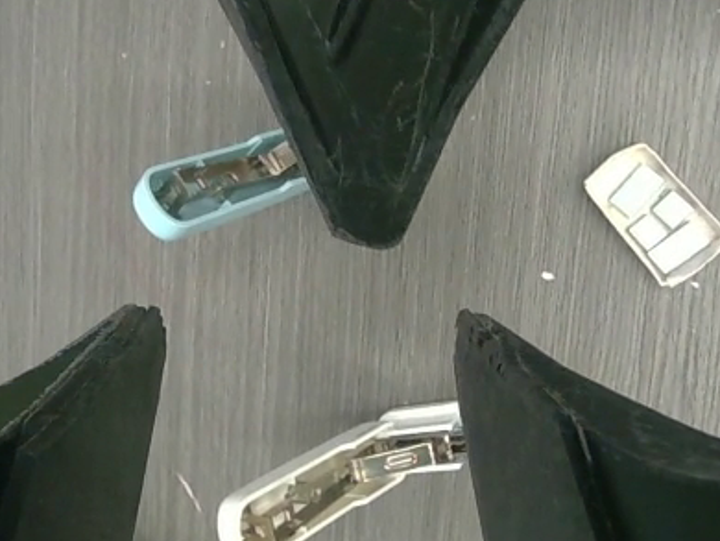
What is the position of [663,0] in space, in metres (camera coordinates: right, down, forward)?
(0.130, -0.116, 0.311)

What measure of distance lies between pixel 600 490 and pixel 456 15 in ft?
0.23

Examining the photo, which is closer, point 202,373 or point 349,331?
point 349,331

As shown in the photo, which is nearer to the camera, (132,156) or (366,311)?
(366,311)

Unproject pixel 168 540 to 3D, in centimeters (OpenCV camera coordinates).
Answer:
(-11.4, 16.1, 43.4)

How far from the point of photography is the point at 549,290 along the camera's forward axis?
1.127 feet

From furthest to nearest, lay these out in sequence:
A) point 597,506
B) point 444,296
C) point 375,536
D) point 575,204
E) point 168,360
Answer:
point 168,360, point 375,536, point 444,296, point 575,204, point 597,506

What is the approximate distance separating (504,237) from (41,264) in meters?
0.28

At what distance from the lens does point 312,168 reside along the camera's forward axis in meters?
0.11

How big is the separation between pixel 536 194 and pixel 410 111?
0.778 feet

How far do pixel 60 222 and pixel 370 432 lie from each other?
0.23 m

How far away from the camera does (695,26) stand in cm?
30.9

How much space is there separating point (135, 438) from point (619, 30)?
280mm

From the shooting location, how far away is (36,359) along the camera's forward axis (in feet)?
1.48

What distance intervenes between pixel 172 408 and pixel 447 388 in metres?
0.16

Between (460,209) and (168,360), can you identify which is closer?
(460,209)

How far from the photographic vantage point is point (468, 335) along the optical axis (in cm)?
13.9

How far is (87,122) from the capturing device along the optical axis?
415mm

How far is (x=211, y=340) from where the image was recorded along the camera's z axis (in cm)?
40.7

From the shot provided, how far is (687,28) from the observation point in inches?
12.19

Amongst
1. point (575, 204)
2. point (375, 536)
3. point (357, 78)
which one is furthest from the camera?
point (375, 536)

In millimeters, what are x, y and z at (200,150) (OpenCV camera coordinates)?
(-88, -66, 393)

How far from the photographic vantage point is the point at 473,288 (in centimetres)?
35.5
